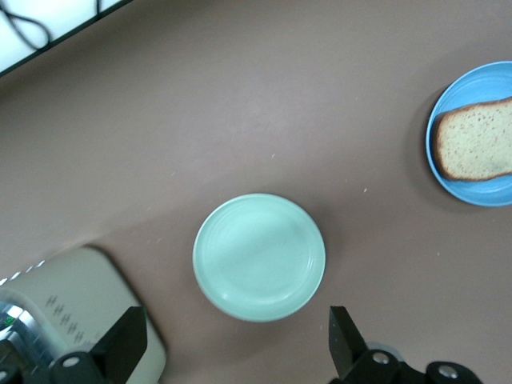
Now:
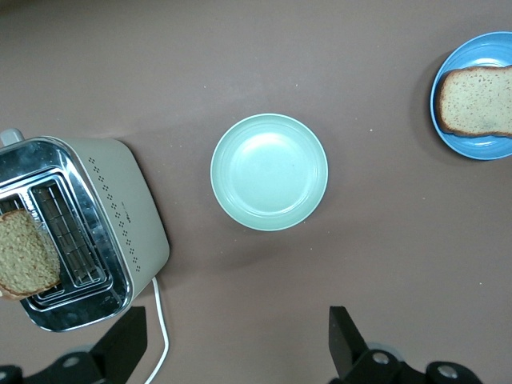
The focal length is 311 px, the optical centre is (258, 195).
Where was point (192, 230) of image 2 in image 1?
[187, 327]
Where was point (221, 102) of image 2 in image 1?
[193, 188]
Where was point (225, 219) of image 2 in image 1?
[220, 310]
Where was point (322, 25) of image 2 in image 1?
[289, 86]
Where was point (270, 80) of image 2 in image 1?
[242, 155]
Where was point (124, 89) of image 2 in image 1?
[87, 190]
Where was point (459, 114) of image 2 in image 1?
[463, 160]
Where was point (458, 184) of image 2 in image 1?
[474, 233]
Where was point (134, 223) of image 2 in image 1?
hidden
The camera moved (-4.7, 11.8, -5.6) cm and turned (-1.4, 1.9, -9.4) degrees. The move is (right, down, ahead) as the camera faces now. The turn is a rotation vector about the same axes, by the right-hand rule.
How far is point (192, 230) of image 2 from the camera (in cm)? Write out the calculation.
In image 1: (187, 327)
Lens distortion: small
Corrected for the turn = (187, 327) rotated by (1.4, -1.9, 9.4) degrees = (157, 305)
Disparity in y = 305 - 230 = 75 px
Pixels from centre = 305 - 195 = 110 px
Depth = (focal length * move down - pixels from centre * move ahead) / disparity = (311 * 11.8 - 110 * (-5.6)) / 75 = (3669.8 - (-616)) / 75 = 4285.8 / 75 = 57.1 cm
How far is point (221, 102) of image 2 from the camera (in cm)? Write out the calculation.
In image 1: (193, 188)
Lens distortion: small
Corrected for the turn = (193, 188) rotated by (1.4, -1.9, 9.4) degrees = (185, 169)
Disparity in y = 169 - 102 = 67 px
Pixels from centre = 169 - 195 = -26 px
Depth = (focal length * move down - pixels from centre * move ahead) / disparity = (311 * 11.8 - (-26) * (-5.6)) / 67 = (3669.8 - 145.6) / 67 = 3524.2 / 67 = 52.6 cm
